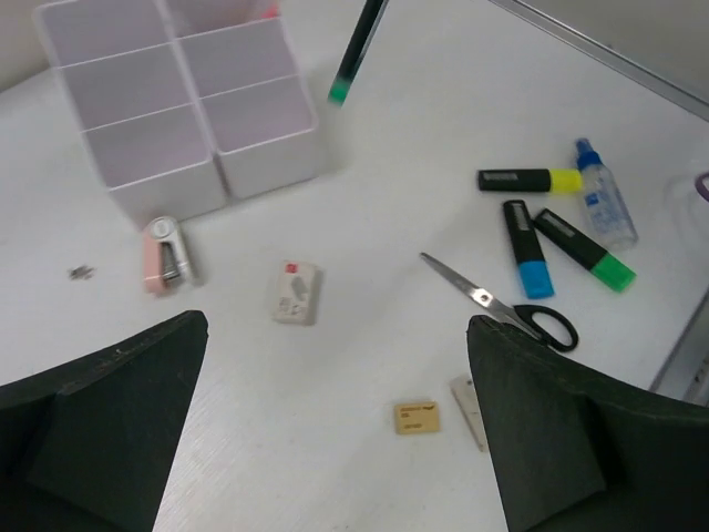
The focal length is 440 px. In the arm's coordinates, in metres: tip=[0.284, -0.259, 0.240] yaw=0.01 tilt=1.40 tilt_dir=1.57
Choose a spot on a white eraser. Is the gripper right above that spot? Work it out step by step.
White eraser: pixel (299, 279)
Going straight down, the gripper lands at: (328, 430)
Gap right in the picture ≈ -0.029 m
Gap up in the picture ≈ 0.122 m
Picture right, in the arm's axes = (cos(yaw), sin(yaw)) = (cos(0.01), sin(0.01)) = (1.000, 0.010)
Picture up, in the arm's axes = (-sin(yaw), cos(yaw)) = (-0.010, 1.000)
Move = gap right × picture right + gap up × picture up = -0.029 × (1.000, 0.010) + 0.122 × (-0.010, 1.000) = (-0.030, 0.122) m
Goal = tip + move = (0.284, -0.259) + (-0.030, 0.122) = (0.254, -0.137) m
Distance to move = √((-0.030)² + 0.122²) = 0.126 m
Lined up (within 0.02 m)? 0.126 ≥ 0.02, so no
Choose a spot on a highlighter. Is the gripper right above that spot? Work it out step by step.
Highlighter: pixel (521, 227)
Going straight down, the gripper lands at: (328, 430)
Gap right in the picture ≈ 0.179 m
Gap up in the picture ≈ 0.181 m
Picture right, in the arm's axes = (cos(yaw), sin(yaw)) = (cos(0.01), sin(0.01)) = (1.000, 0.010)
Picture up, in the arm's axes = (-sin(yaw), cos(yaw)) = (-0.010, 1.000)
Move = gap right × picture right + gap up × picture up = 0.179 × (1.000, 0.010) + 0.181 × (-0.010, 1.000) = (0.177, 0.183) m
Goal = tip + move = (0.284, -0.259) + (0.177, 0.183) = (0.461, -0.076) m
Distance to move = √(0.177² + 0.183²) = 0.255 m
Lined up (within 0.02 m)? 0.255 ≥ 0.02, so no
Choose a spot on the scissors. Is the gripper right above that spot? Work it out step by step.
Scissors: pixel (521, 315)
Going straight down, the gripper lands at: (328, 430)
Gap right in the picture ≈ 0.167 m
Gap up in the picture ≈ 0.096 m
Picture right, in the arm's axes = (cos(yaw), sin(yaw)) = (cos(0.01), sin(0.01)) = (1.000, 0.010)
Picture up, in the arm's axes = (-sin(yaw), cos(yaw)) = (-0.010, 1.000)
Move = gap right × picture right + gap up × picture up = 0.167 × (1.000, 0.010) + 0.096 × (-0.010, 1.000) = (0.166, 0.098) m
Goal = tip + move = (0.284, -0.259) + (0.166, 0.098) = (0.450, -0.161) m
Distance to move = √(0.166² + 0.098²) = 0.193 m
Lined up (within 0.02 m)? 0.193 ≥ 0.02, so no
